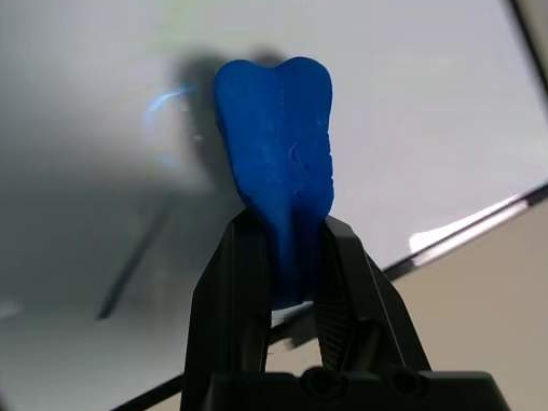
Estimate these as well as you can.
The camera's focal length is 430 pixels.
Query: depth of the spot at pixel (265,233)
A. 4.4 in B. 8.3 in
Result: A
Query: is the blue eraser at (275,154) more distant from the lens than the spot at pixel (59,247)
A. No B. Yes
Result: A
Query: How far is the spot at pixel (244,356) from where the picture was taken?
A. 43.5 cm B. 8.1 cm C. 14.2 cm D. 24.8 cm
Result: B
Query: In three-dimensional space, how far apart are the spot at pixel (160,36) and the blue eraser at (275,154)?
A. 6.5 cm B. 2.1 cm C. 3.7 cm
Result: A
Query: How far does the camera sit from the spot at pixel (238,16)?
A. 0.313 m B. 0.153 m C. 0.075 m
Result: B
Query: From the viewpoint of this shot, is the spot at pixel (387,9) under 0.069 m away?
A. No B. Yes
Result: A
